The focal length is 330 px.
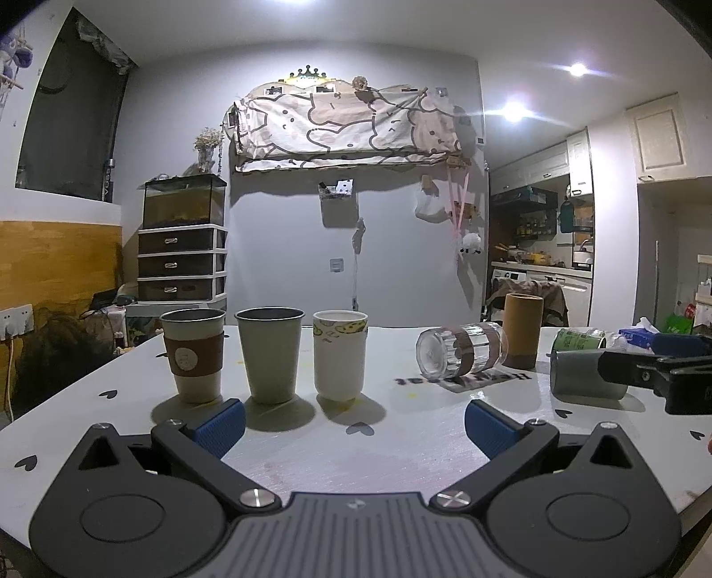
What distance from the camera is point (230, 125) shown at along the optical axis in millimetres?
1210

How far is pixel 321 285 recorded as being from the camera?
55.56 inches

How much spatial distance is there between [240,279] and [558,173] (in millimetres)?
2578

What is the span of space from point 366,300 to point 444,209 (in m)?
0.536

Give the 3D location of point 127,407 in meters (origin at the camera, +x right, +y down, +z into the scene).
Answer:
(-0.285, 0.104, 0.336)

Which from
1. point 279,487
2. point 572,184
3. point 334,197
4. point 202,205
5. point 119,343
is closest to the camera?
point 279,487

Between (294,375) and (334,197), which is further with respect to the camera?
(334,197)

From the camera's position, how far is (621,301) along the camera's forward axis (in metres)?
1.599

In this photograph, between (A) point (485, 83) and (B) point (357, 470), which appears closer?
(B) point (357, 470)

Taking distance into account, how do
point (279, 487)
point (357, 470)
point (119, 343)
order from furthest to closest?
point (119, 343), point (357, 470), point (279, 487)

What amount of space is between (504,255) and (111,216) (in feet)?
11.877

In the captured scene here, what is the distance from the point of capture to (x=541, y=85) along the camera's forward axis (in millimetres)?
1341

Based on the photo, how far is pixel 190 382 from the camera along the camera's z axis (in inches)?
14.26

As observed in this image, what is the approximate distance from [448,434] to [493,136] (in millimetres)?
2809

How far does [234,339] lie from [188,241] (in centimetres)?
65.7

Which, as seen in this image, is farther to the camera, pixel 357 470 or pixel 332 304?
pixel 332 304

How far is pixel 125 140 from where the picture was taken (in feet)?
3.841

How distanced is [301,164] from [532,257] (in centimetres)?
256.8

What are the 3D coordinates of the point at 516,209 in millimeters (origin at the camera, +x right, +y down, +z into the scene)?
(1839, -1311, 3314)

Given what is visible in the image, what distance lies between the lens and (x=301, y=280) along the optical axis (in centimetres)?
140.0

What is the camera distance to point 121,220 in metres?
1.255

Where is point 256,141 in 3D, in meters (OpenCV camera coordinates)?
(-0.420, -0.778, 1.217)

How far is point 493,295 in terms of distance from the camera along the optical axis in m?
1.467
